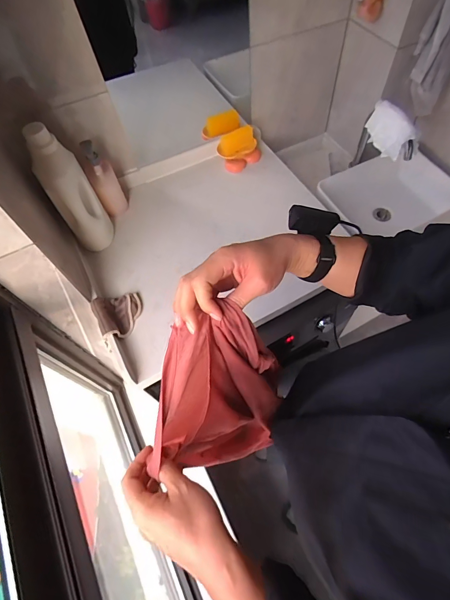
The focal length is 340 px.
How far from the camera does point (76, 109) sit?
839mm

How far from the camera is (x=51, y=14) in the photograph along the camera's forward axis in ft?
2.163

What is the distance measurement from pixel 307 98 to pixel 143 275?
798 millimetres

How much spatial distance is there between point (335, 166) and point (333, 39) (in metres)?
0.416

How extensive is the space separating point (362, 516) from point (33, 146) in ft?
2.822

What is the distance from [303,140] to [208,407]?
3.645ft

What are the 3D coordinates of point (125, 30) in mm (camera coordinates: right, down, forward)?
(-398, -1095, 1349)

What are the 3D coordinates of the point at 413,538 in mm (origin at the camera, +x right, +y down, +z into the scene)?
(151, 189, 274)

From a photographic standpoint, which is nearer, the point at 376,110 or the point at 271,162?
the point at 376,110

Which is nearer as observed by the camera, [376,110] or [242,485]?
[376,110]

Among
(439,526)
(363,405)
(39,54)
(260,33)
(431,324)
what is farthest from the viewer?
(260,33)

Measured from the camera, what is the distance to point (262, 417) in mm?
675

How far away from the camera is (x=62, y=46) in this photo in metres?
0.714

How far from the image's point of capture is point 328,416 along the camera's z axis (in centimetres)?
47.4

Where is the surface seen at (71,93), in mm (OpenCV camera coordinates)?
(-359, -489, 804)

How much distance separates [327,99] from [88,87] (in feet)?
2.510

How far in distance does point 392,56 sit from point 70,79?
0.850 meters

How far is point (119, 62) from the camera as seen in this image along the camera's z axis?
4.648 feet

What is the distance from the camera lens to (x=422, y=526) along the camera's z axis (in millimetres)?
269

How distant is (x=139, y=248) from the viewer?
3.149ft

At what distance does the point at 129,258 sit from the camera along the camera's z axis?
944 mm

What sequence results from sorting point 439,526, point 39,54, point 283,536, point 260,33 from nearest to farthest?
1. point 439,526
2. point 39,54
3. point 260,33
4. point 283,536

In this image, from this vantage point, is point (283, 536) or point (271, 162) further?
point (283, 536)
